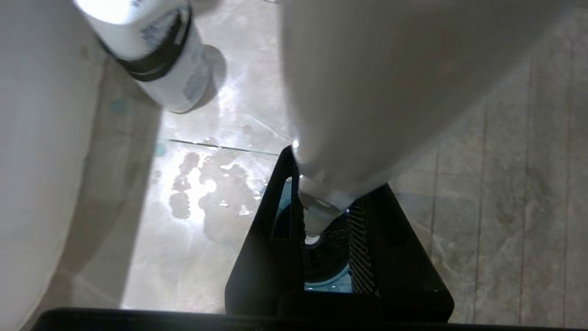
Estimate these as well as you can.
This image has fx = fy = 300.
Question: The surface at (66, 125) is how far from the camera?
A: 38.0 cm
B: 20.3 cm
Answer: A

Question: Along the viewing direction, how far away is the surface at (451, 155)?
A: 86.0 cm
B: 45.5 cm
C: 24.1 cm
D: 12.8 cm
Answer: B

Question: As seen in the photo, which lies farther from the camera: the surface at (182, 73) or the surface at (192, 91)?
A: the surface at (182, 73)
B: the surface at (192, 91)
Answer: B

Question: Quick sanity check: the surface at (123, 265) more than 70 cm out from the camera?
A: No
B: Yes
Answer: A

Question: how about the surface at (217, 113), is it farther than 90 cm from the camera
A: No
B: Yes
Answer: A

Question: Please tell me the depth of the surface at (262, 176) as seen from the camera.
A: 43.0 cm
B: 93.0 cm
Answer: A

